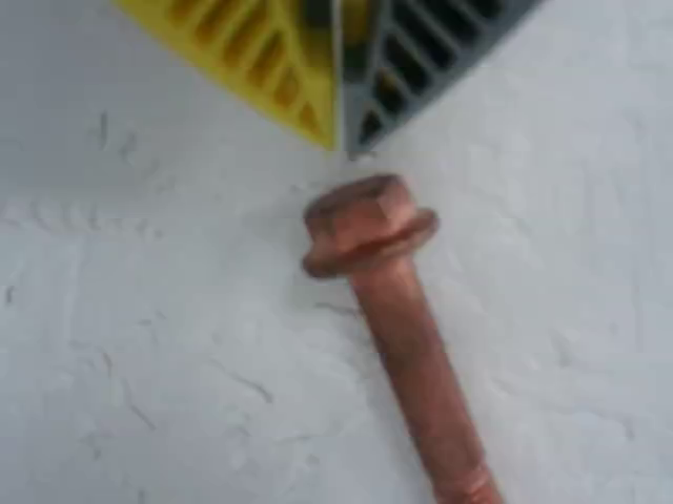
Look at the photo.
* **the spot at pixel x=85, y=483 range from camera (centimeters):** 13.9
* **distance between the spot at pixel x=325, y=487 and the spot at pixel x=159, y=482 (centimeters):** 4.8
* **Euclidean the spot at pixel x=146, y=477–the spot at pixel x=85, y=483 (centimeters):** 1.8
